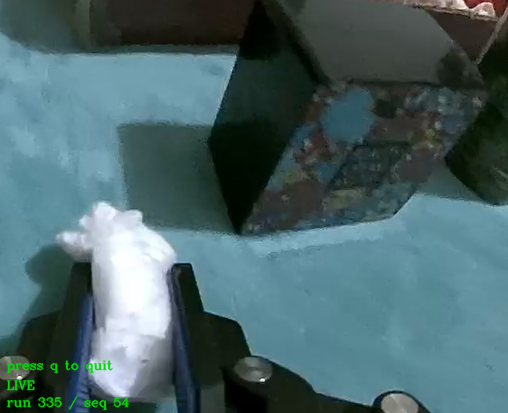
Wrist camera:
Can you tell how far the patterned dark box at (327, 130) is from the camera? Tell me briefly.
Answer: Its depth is about 12 centimetres.
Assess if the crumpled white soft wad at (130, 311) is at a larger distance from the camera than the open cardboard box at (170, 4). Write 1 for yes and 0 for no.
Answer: 0
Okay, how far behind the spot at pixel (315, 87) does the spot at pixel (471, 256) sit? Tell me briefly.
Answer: The gap is 8 centimetres.
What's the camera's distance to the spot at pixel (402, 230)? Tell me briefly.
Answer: The spot at pixel (402, 230) sits about 18 centimetres away.
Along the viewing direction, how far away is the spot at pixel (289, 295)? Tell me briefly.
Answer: Close to 15 centimetres.
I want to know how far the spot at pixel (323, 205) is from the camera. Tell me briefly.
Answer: Somewhere near 15 centimetres.
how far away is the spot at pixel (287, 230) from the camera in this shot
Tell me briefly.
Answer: I'd estimate 16 centimetres.
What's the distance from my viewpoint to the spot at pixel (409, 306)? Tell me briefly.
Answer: The spot at pixel (409, 306) sits about 16 centimetres away.
